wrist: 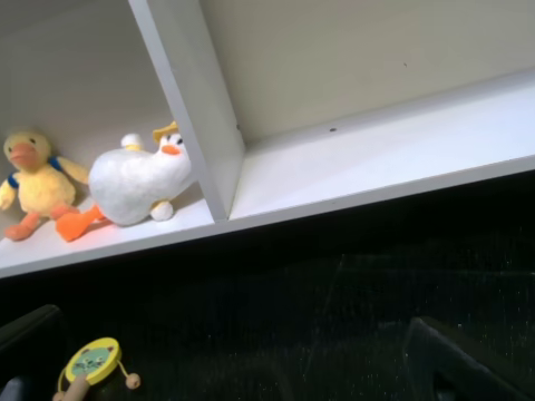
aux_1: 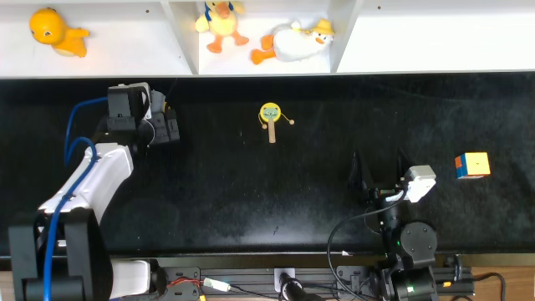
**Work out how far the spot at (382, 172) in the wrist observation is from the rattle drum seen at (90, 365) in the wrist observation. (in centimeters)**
31.6 centimeters.

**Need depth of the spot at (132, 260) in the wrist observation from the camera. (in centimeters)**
45.0 centimeters.

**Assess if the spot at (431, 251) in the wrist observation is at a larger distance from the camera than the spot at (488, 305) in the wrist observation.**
Yep.

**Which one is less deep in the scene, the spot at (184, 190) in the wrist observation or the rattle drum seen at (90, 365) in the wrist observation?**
The rattle drum seen at (90, 365) in the wrist observation.

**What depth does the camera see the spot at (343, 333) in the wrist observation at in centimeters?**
29.6 centimeters.

